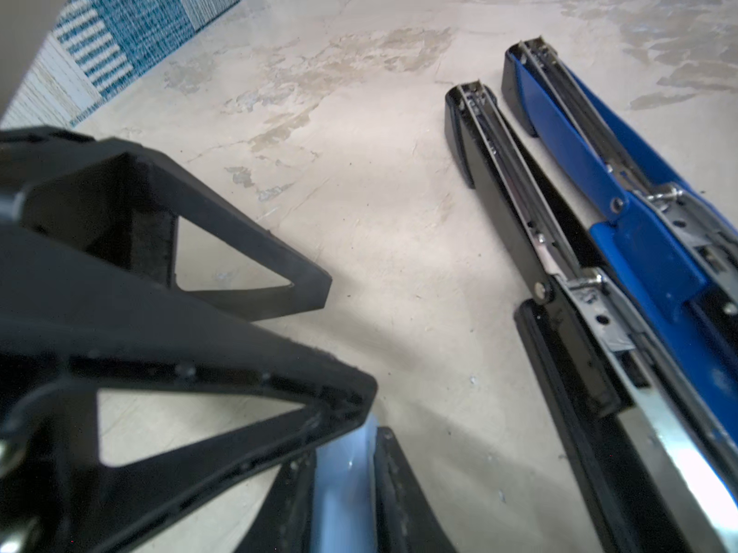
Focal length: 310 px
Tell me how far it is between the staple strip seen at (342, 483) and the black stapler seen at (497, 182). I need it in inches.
About 5.3 inches.
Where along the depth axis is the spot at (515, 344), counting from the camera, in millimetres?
About 136 millimetres from the camera.
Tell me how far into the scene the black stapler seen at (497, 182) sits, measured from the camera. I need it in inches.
6.0 inches or so.
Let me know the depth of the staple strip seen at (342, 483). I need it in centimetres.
Its depth is about 8.8 centimetres.
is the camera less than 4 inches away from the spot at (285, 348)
yes
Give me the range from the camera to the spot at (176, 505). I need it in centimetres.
Maybe 6.2 centimetres.
